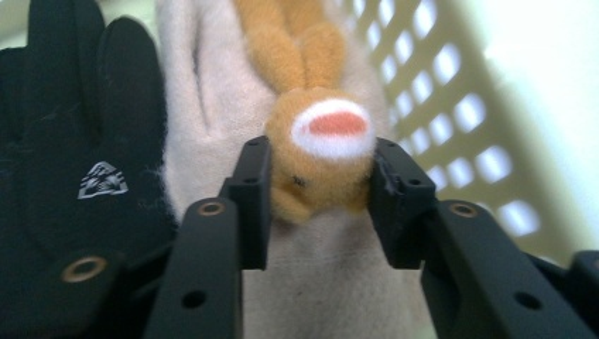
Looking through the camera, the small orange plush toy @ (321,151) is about 8.8 cm away.
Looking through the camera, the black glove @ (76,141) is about 11.4 cm away.
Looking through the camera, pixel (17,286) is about 10.1 cm away.
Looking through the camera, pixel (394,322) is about 10.3 cm away.
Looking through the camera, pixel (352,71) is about 12.2 cm away.
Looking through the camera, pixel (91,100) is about 11.8 cm away.
